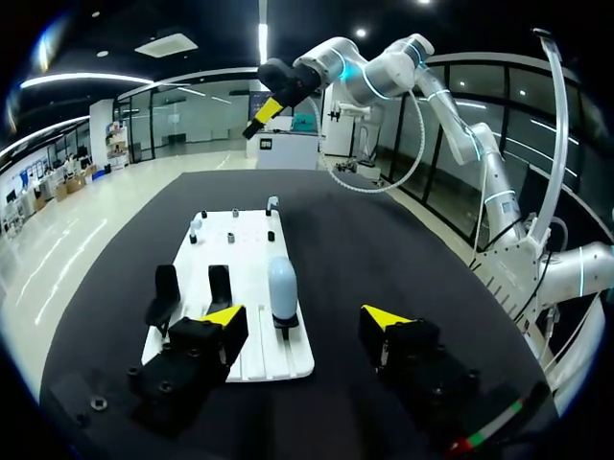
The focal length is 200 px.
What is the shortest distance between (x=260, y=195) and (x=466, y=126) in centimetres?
67.7

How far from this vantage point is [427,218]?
2.261m

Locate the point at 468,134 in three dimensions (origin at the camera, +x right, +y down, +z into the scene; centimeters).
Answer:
(50.4, -31.5, 43.6)

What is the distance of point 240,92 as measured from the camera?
146.18 inches

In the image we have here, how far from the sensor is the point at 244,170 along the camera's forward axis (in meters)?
0.687

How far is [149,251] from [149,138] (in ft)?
18.659

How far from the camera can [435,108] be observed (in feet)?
1.645

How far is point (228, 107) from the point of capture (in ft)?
12.640

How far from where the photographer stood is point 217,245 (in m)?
0.280

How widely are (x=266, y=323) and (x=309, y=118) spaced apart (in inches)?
120.34

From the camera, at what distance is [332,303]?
0.214 m

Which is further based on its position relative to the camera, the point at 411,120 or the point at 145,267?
the point at 411,120

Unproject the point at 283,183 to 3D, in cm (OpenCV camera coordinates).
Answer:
(-7.7, -14.4, 56.9)

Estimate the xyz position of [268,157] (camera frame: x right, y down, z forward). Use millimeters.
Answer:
(-528, -953, 2378)

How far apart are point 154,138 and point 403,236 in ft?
19.503

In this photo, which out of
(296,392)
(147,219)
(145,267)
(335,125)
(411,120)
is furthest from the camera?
(335,125)

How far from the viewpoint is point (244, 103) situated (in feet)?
12.695

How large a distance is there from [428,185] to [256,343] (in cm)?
310.2

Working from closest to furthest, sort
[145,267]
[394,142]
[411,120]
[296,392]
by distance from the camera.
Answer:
[296,392] < [145,267] < [411,120] < [394,142]

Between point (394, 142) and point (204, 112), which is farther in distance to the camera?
point (204, 112)

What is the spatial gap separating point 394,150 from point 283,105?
3.516 metres

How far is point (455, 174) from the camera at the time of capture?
208.4 cm
